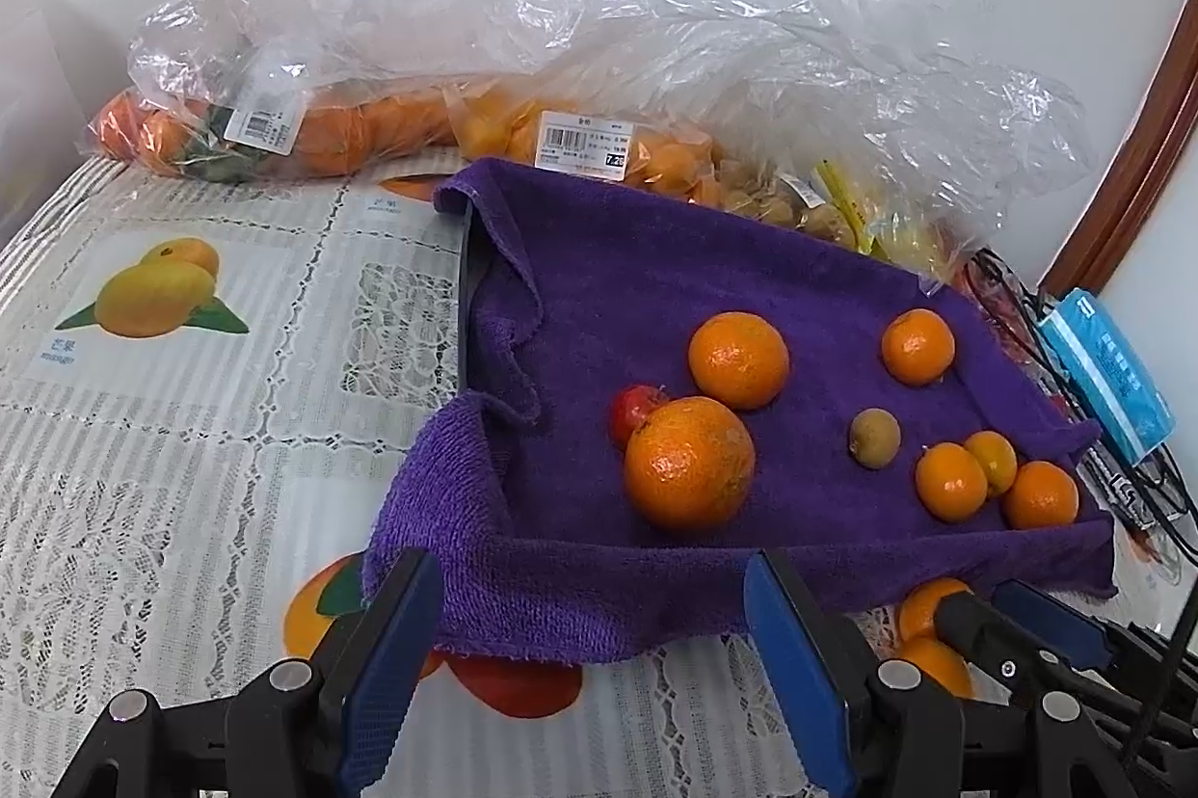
(1) If you measured straight from the red fruit at pixel 633,395 to the purple towel at pixel 601,282 with a ruler, what would you get? Give it in inches. No need to be exact. Tell me briefly.
Solution: ~4 inches
(2) Before I pick it up, is the large orange at pixel 692,452 wider than 4 inches? (yes/no)
Solution: No.
(3) what depth is the red fruit at pixel 633,395 at
Give it in inches. No need to be exact. Tell me briefly.
Solution: The depth is 8 inches.
(4) Need depth of the large orange at pixel 692,452 from the camera. Give it in inches. No need to be exact. Tell me briefly.
Solution: Roughly 6 inches.
